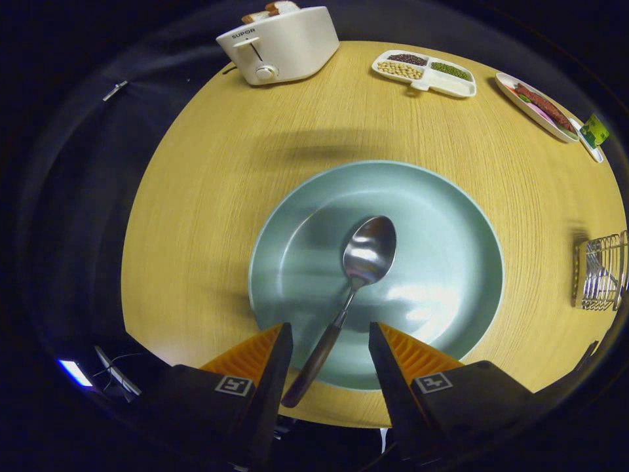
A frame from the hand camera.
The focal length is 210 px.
line length the spoon near (359, 276) to the pale green plate near (464, 223) = 104 millimetres
viewer distance to the spoon near (359, 276) = 167 millimetres
the pale green plate near (464, 223) distance from viewpoint = 149 millimetres
depth offset the spot at pixel (253, 142) relative to the spot at pixel (364, 328) = 80 millimetres
viewer distance to the round wooden table near (215, 177) = 245 millimetres
est. distance the round wooden table near (215, 177) to the spot at pixel (206, 137) = 104 millimetres
measured depth of the spot at pixel (388, 194) = 175 millimetres
the spot at pixel (253, 142) distance from the spot at pixel (364, 328) = 266 millimetres
